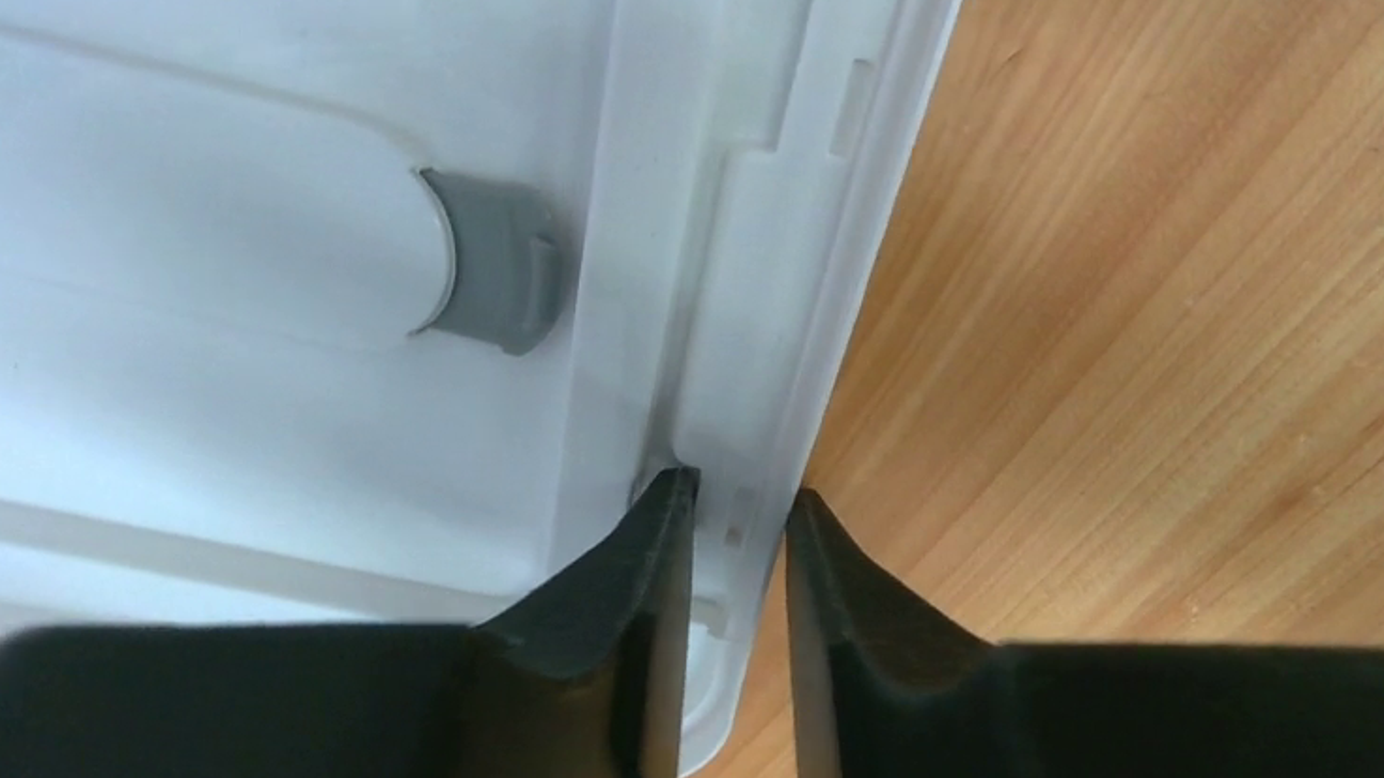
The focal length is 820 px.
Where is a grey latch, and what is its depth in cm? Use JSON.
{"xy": [506, 294], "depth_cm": 13.3}
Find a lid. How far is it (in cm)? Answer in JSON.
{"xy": [412, 209], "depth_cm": 12.8}
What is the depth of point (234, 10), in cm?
11.5
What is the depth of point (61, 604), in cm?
17.2
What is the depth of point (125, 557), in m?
0.165
